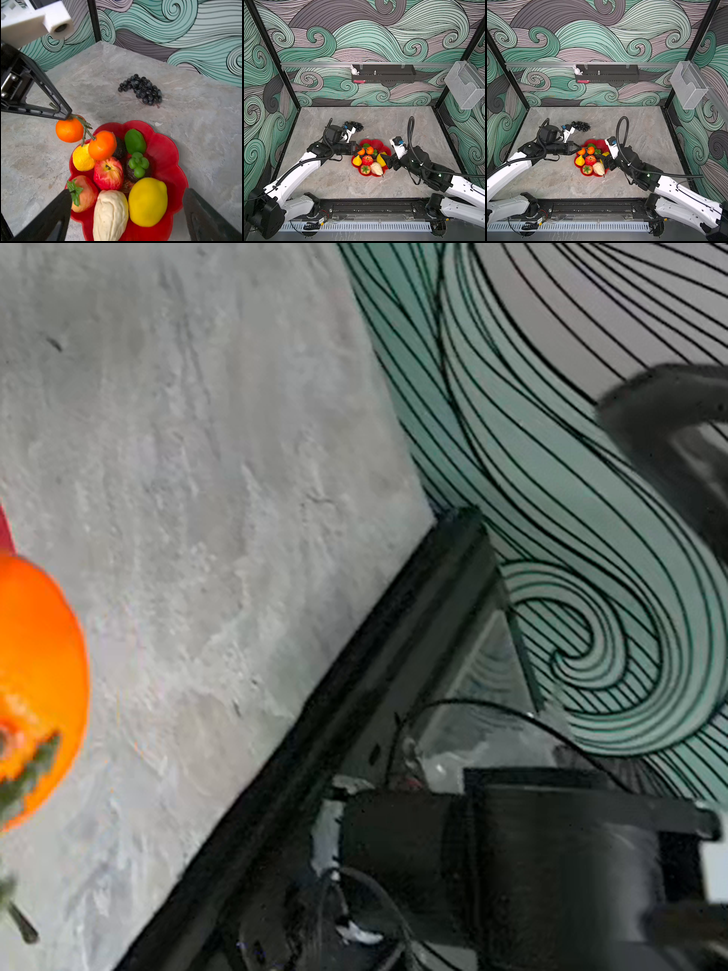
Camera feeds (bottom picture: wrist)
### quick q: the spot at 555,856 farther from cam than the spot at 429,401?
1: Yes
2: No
2

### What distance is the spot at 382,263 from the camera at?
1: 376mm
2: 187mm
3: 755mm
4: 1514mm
3

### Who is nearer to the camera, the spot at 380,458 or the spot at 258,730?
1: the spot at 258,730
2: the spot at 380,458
1

